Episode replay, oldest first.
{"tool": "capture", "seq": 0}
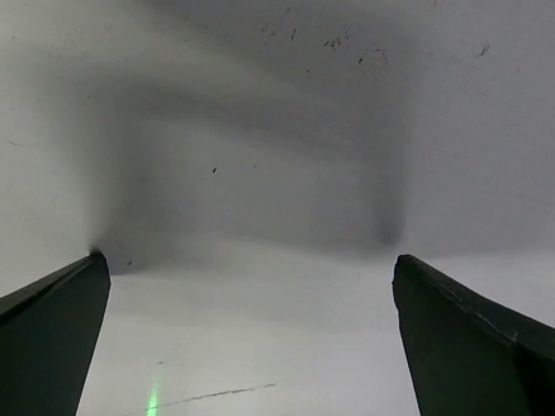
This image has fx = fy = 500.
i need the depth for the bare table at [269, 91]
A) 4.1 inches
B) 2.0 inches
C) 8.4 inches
A)
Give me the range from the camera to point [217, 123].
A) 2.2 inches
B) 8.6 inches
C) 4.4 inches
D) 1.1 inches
C)
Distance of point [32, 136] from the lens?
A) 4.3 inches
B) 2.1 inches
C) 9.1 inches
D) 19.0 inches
A)
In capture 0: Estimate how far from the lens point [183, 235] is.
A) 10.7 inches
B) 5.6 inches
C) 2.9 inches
B)
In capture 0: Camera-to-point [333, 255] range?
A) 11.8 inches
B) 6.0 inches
B)
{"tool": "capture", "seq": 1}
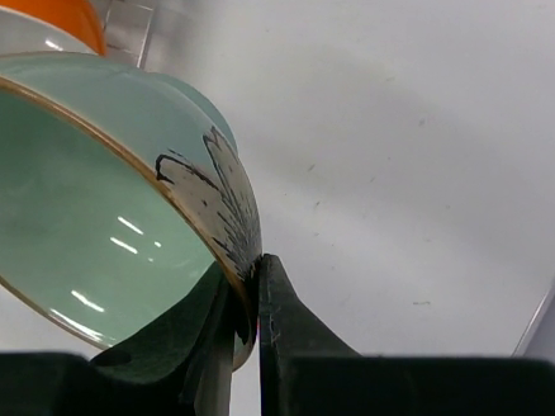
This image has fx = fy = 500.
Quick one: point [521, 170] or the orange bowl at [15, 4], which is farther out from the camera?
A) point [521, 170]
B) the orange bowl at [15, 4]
A)
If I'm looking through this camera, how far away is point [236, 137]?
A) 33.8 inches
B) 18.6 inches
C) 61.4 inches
B)
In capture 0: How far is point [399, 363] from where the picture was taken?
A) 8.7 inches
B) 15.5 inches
A)
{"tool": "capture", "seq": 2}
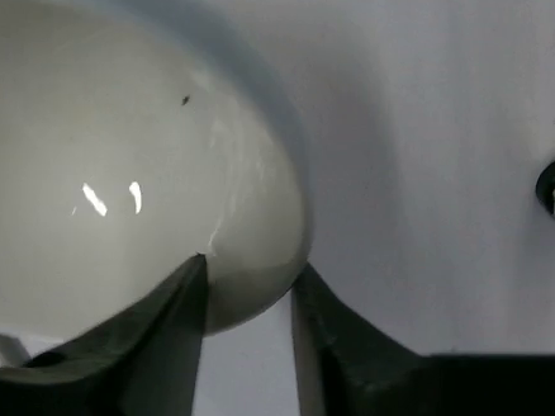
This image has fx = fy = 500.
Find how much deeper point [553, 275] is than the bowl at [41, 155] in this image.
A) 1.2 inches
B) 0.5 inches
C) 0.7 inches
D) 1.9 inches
A)
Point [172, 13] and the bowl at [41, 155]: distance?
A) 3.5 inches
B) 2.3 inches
B)
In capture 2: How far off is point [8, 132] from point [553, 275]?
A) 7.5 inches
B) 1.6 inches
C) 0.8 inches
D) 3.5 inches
A)
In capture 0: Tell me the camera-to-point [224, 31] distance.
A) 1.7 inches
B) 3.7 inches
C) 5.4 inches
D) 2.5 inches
B)
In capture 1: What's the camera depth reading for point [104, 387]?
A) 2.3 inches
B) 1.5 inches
B)
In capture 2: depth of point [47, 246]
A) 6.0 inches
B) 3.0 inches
A)
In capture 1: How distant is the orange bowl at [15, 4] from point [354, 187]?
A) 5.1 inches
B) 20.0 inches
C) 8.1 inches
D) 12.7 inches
D)
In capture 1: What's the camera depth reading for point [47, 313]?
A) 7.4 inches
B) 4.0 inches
A)
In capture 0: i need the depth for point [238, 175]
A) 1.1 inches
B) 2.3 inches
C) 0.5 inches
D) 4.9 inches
D)
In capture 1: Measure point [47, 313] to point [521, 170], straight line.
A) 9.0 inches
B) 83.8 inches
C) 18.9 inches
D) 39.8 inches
C)
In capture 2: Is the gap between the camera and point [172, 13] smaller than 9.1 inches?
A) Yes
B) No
A)
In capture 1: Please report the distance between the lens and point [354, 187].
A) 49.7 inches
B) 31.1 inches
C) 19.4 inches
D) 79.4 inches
C)
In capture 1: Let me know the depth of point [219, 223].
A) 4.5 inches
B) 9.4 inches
A)
